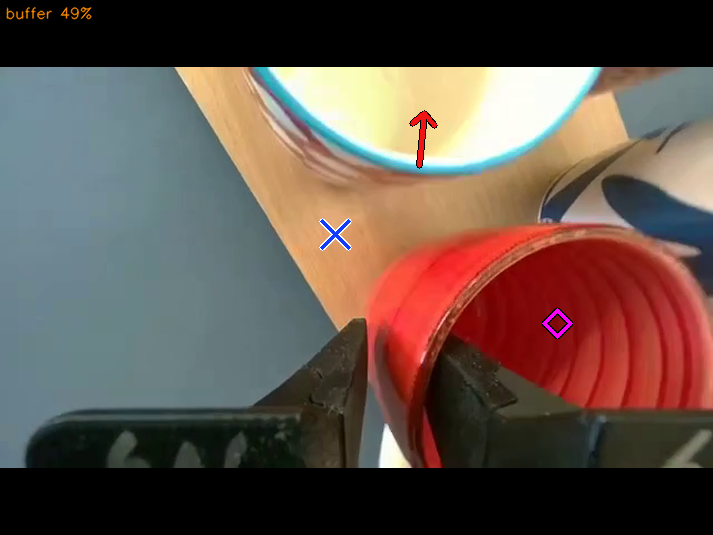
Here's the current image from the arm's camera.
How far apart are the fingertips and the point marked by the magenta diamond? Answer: 6.5 cm
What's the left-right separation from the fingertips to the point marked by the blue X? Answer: left: 2.2 cm
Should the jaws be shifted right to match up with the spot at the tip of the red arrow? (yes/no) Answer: yes
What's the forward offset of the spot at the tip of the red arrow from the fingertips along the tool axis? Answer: 9.4 cm
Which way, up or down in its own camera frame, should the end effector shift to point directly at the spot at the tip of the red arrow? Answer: up
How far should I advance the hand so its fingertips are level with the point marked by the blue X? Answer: 7.4 cm
